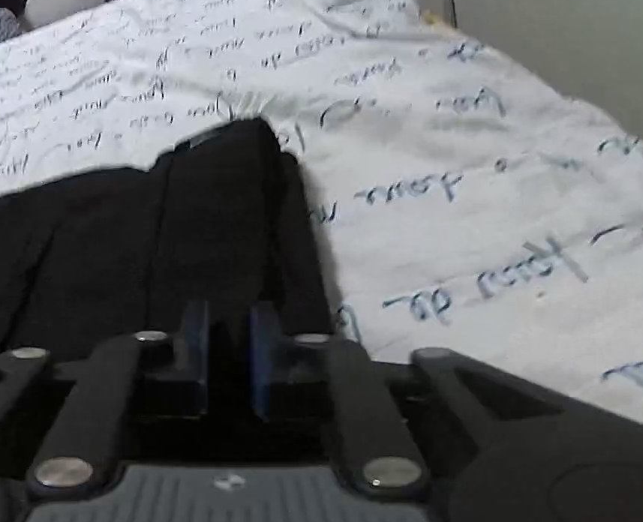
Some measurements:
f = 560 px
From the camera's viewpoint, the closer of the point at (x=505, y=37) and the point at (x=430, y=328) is the point at (x=430, y=328).
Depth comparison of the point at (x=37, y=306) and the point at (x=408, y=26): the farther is the point at (x=408, y=26).
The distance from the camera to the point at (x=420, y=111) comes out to 10.8 in.
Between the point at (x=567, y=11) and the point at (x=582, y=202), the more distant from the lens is the point at (x=567, y=11).
